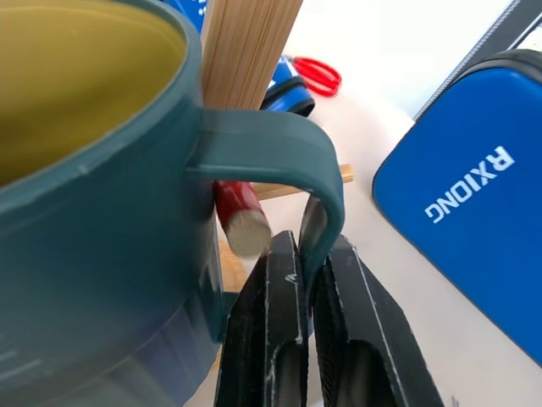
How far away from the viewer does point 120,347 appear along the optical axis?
6.9 centimetres

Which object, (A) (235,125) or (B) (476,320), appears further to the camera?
(B) (476,320)

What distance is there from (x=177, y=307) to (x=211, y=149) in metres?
0.039

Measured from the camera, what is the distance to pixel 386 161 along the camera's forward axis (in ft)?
1.051

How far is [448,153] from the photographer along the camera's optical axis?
10.75 inches

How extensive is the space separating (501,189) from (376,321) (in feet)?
0.823

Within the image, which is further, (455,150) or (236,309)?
(455,150)

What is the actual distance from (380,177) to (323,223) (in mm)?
286

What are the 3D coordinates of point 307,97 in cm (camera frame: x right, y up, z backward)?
(3.8, 9.7, -30.6)

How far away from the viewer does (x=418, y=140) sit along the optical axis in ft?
0.950

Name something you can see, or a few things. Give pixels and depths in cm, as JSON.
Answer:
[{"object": "red-tipped peg", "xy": [238, 217], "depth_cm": 7.7}]

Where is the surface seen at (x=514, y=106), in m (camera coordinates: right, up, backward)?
(0.173, 0.068, -0.231)

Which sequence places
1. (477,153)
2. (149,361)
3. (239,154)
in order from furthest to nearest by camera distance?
(477,153) → (149,361) → (239,154)

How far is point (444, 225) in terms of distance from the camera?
0.294 meters

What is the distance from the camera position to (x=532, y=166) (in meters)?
0.233

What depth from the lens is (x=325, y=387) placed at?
0.072m

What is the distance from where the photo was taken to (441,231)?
29.7cm
